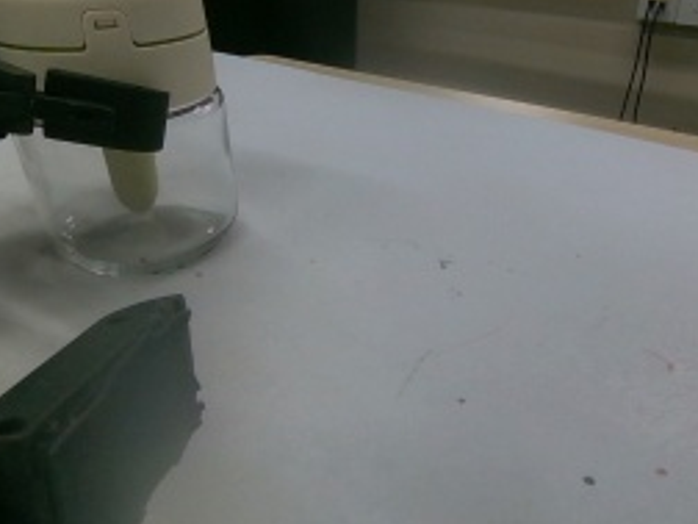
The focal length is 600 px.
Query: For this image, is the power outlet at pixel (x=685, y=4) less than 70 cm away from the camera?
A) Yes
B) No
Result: B)
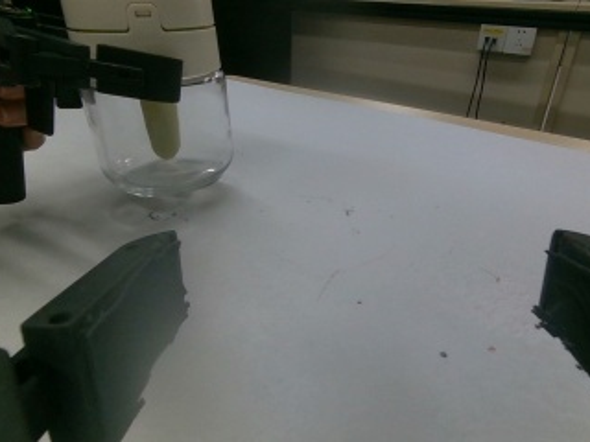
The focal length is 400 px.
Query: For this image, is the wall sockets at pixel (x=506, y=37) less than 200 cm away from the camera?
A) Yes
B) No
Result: A)
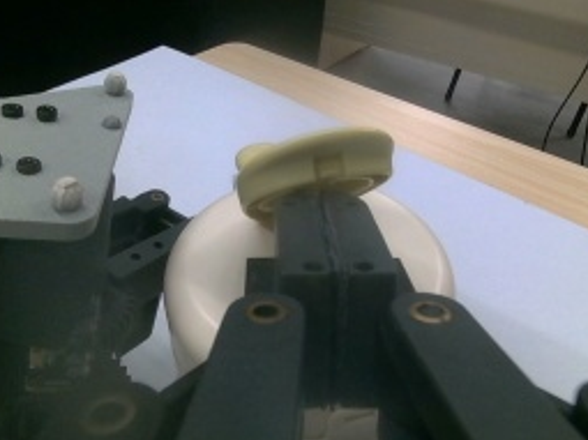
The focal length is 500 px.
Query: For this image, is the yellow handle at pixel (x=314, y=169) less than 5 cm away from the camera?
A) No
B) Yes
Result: A)
